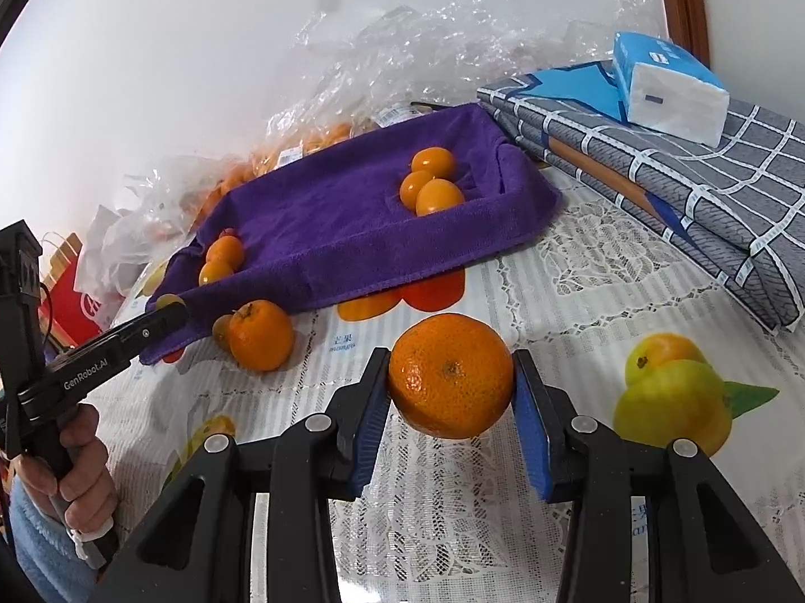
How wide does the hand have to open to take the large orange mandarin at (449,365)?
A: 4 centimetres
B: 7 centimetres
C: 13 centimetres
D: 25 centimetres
A

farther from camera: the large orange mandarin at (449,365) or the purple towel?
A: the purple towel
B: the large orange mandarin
A

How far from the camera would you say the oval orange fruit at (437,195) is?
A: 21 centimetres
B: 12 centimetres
A

